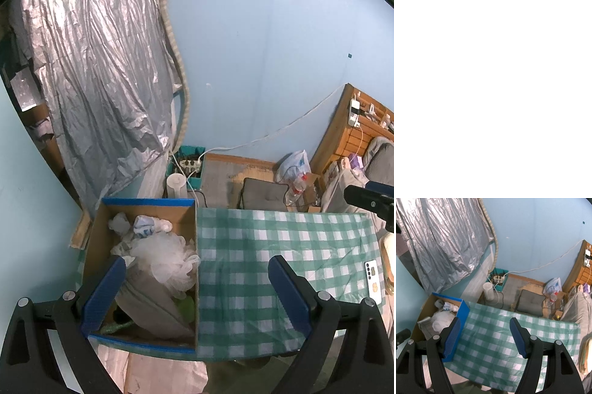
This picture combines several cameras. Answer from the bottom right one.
The photo places the box at 462,309 at a depth of 395mm.
The distance between the lens and the spot at pixel 555,307 is 1027mm.
The grey cushion at 531,302 has a depth from the camera of 963mm.
The range from the camera to the cloth at 496,341 is 386mm.
The distance from the camera to the spot at pixel 468,325 is 439mm.
